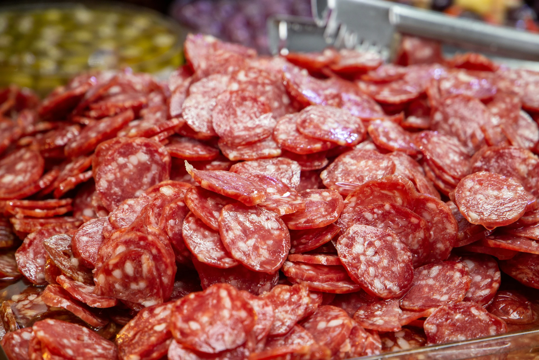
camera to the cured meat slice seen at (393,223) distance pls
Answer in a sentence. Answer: From where the picture was taken, the cured meat slice seen at (393,223) is about 0.30 meters away.
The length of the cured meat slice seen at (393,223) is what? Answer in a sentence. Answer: The longest side of the cured meat slice seen at (393,223) is approximately 0.04 meters.
